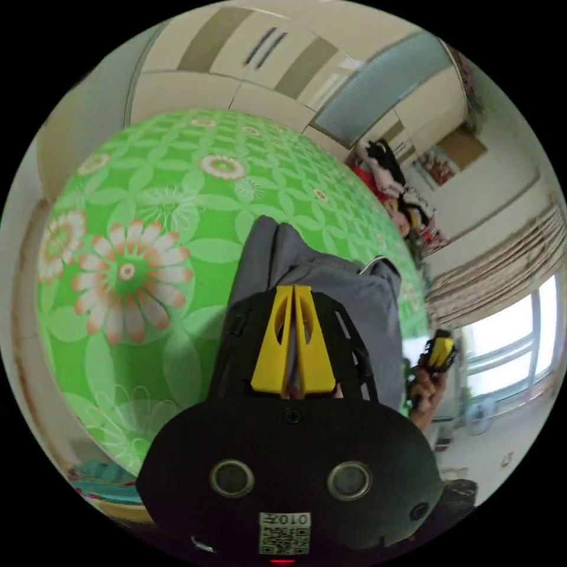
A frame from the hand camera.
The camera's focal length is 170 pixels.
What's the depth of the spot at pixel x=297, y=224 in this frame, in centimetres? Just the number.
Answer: 27.7
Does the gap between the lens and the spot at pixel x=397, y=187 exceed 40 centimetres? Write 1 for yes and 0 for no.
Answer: 1
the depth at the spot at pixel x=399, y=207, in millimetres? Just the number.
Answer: 1420
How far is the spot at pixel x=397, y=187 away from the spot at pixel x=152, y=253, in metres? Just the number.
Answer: 1.657
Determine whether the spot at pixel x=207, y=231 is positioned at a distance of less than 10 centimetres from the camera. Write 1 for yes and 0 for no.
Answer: 0
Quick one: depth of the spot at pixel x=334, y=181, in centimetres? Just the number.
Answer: 49.7
